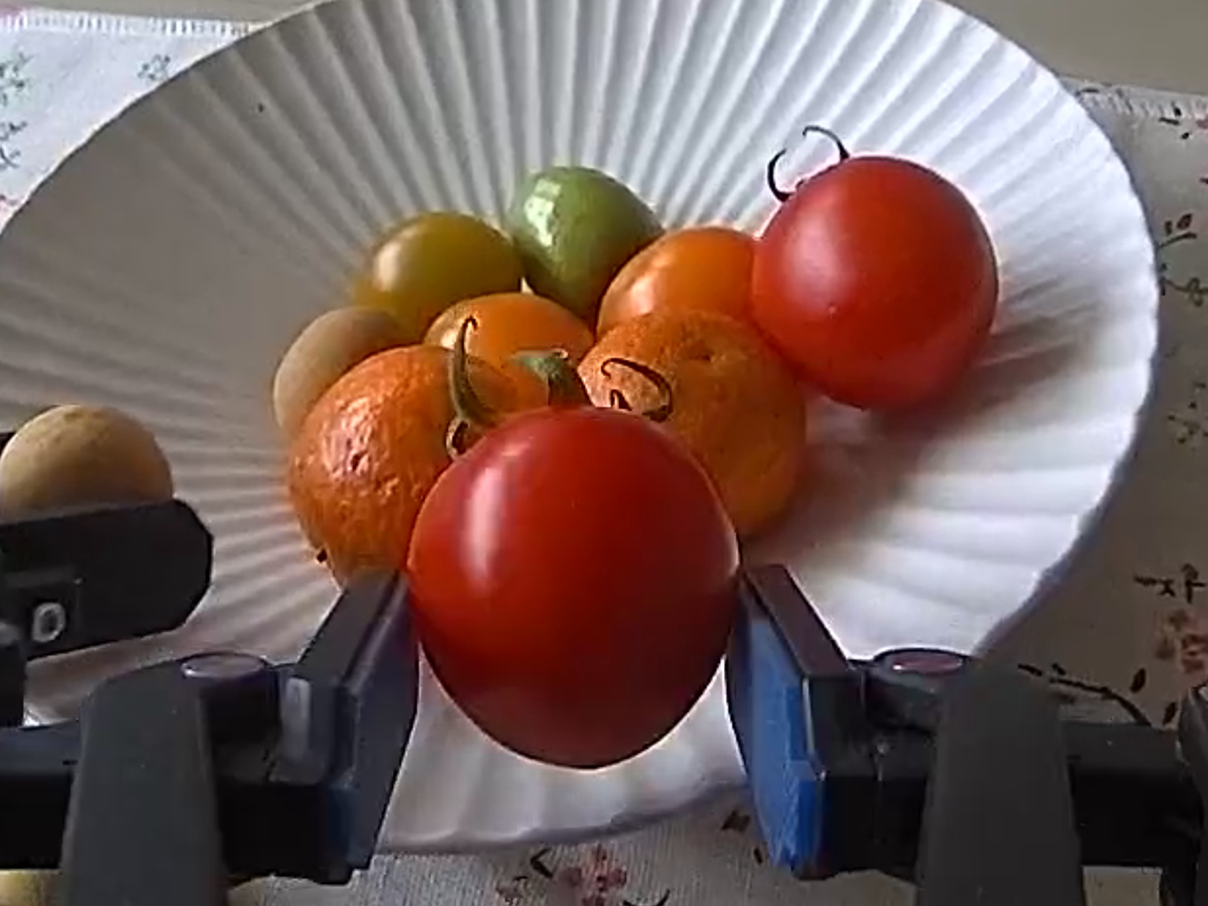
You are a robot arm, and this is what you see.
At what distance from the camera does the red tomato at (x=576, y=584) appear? Roughly 11.9 cm from the viewpoint.
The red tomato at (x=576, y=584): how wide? Something like 3.0 cm.
